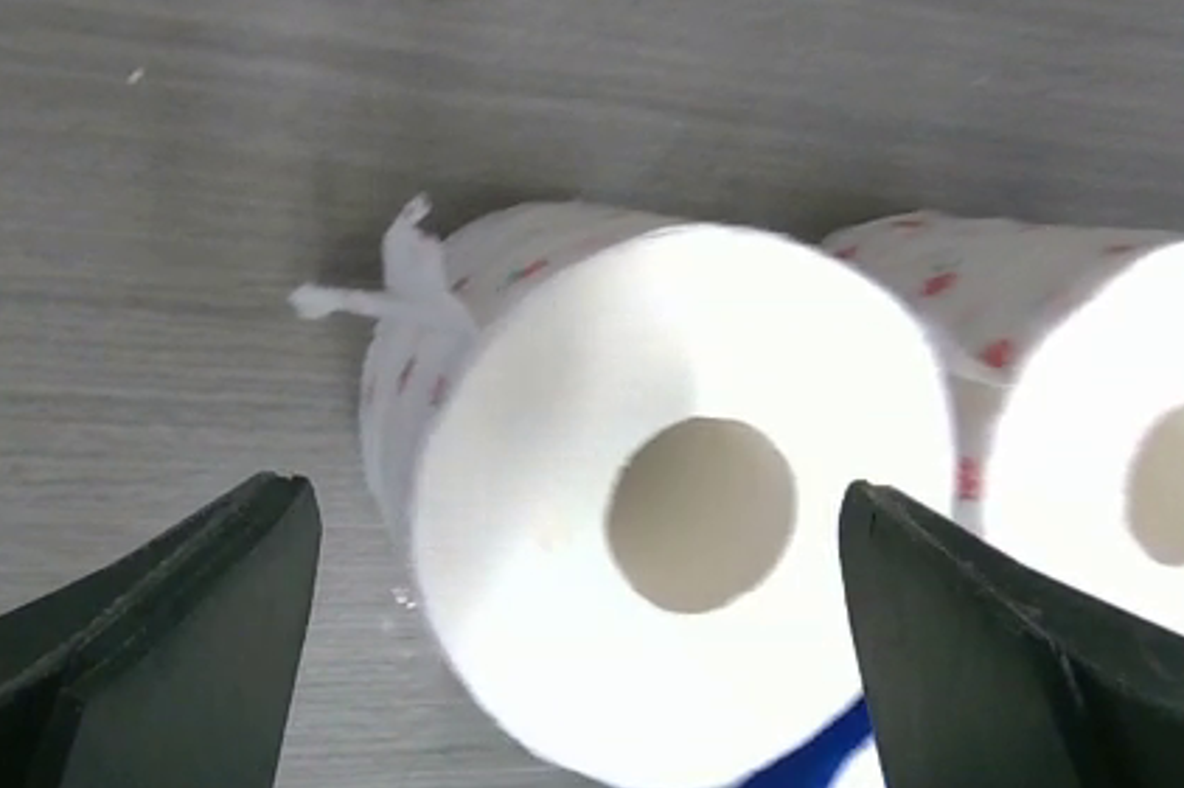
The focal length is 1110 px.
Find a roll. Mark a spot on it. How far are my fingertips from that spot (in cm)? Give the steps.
Where the fingertips would meet: pixel (575, 508), depth ≈ 14.9 cm
Roll: pixel (627, 410), depth ≈ 19.6 cm
Forward = object depth − fingertip depth = 19.6 − 14.9 = 4.7 cm
Right of the fingertips ≈ 0.8 cm
Down from the fingertips ≈ -1.2 cm
Total distance = √(forward² + right² + down²) = √(4.7² + 0.8² + (-1.2)²) = 4.9 cm
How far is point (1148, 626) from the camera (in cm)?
9.3
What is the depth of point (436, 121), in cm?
28.9
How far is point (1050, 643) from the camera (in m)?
0.09
